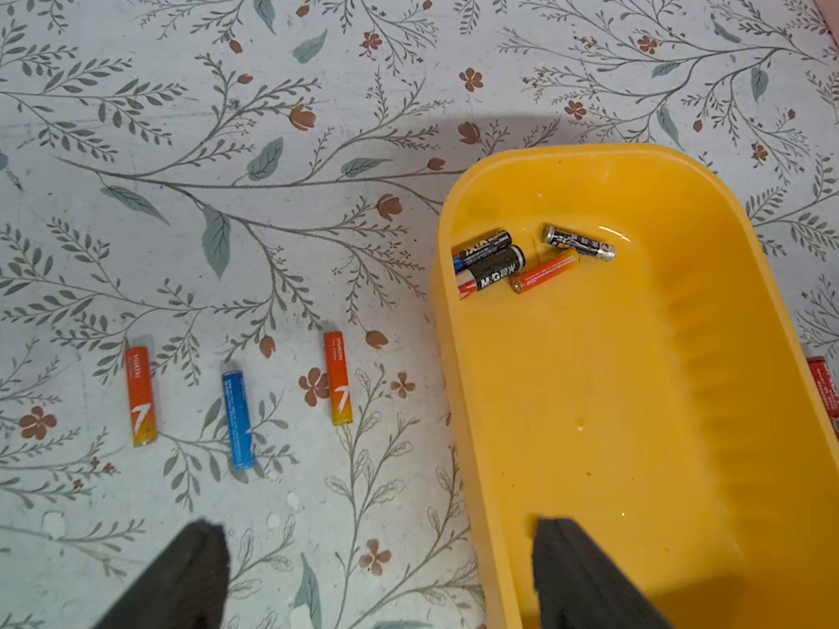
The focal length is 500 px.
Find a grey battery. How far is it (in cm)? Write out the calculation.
Pixel: (560, 239)
Edges: (543, 233), (614, 256)
Size in pixels = sqrt((614 - 543)^2 + (256 - 233)^2) = 75 px
Physical size: about 4.4 cm
Depth = focal length * physical size / size in pixels = 500 * 4.4 / 75 = 29.3 cm
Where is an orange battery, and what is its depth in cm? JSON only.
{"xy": [136, 361], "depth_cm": 23.6}
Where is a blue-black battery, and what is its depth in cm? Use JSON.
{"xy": [235, 399], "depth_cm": 23.8}
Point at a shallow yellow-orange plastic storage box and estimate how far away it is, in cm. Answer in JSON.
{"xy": [635, 402], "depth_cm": 27.4}
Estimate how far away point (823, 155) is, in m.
0.355
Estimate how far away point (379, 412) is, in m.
0.256
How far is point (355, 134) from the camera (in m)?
0.304
